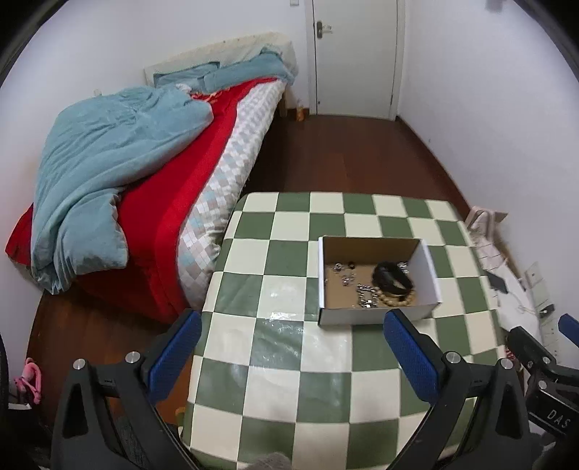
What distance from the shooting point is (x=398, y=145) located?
5.207ft

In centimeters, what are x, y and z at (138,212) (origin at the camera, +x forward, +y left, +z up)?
(43.8, 36.7, 7.9)

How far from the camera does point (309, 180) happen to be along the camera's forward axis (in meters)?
1.286

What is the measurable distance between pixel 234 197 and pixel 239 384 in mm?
461

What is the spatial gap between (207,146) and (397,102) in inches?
84.90

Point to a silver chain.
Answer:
[366, 297]

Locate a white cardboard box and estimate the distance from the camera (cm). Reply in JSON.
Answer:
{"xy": [376, 315], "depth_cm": 28.7}

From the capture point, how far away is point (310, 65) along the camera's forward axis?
62.93 inches

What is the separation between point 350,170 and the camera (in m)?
1.345

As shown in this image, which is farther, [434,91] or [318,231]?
[434,91]

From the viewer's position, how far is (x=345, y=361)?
289 mm

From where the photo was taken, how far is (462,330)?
0.288 metres

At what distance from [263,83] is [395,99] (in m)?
1.407

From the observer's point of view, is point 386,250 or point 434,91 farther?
point 434,91

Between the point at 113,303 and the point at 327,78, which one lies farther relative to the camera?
the point at 327,78

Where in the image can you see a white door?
[356, 58]

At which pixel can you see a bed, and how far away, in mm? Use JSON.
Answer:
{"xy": [152, 188], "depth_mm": 495}

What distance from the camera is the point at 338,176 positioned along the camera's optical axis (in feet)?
4.283

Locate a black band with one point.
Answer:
(393,281)

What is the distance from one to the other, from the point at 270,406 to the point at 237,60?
2.332m

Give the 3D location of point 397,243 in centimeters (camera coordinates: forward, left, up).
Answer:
(34.2, -17.7, 0.3)

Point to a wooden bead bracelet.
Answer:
(396,301)

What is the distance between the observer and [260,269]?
15.67 inches
